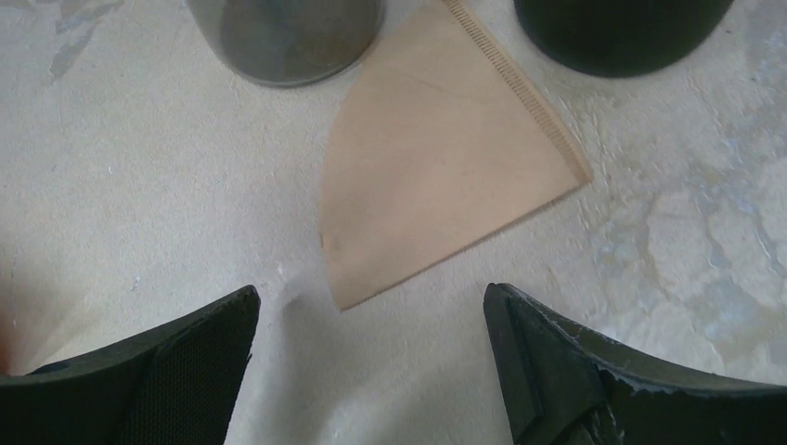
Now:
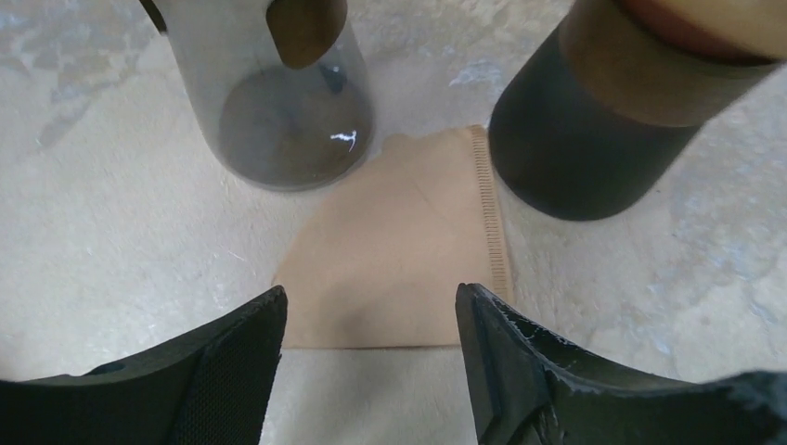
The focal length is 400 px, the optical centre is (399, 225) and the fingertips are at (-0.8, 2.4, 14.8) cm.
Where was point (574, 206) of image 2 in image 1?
[621, 61]
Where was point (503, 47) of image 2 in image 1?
out of view
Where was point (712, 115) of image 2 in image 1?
out of view
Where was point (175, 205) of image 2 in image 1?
[186, 116]
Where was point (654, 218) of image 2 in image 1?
[725, 62]
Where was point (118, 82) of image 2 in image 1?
[117, 4]
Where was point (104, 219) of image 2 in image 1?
[120, 138]
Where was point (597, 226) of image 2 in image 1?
[652, 81]
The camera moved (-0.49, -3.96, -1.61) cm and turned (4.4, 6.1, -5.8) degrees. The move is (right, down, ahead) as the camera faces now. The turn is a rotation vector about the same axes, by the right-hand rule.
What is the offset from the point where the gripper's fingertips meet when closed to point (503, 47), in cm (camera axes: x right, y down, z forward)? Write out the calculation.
Same point in image 1: out of view, so can't triangulate
Estimated depth ≈ 24.3 cm
Right of the camera = (x - centre x) × depth / focal length = (503 - 399) × 24.3 / 400 = 6.3 cm
Down from the camera = (y - centre y) × depth / focal length = (47 - 225) × 24.3 / 400 = -10.8 cm
From the fingertips = (right, down, depth) - fingertips = (6.3, -10.8, 24.3) - (-0.8, 2.4, 14.8) = (7.1, -13.2, 9.5) cm
Would the fingertips close on that exact spot? no
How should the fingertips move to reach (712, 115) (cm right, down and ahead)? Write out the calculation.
Same point in image 1: out of view, so can't triangulate
Estimated depth ≈ 13.5 cm
Right of the camera ≈ 10.7 cm
Down from the camera ≈ -3.8 cm
From the fingertips = (right, down, depth) - fingertips = (10.7, -3.8, 13.5) - (-0.8, 2.4, 14.8) = (11.5, -6.2, -1.3) cm
Would the fingertips close on that exact spot? no
